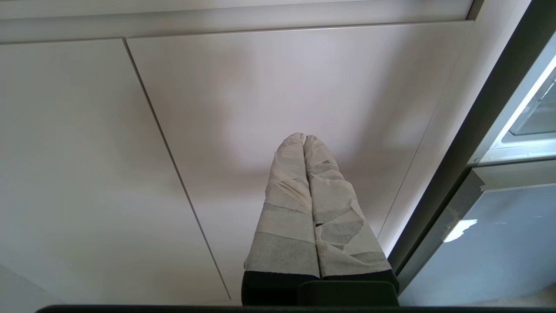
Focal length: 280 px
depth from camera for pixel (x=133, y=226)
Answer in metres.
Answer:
0.64 m.
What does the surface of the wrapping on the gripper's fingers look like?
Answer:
It is wrinkled, with overlapping strips and visible seams.
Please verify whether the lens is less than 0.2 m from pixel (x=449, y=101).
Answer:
No.
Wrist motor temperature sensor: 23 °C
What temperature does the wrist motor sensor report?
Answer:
23 °C
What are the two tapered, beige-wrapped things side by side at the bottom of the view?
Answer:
The gripper's fingers
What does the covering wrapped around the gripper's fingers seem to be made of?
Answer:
Beige cloth or paper tape
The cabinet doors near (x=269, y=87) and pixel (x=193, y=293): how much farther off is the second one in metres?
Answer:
0.61 m.
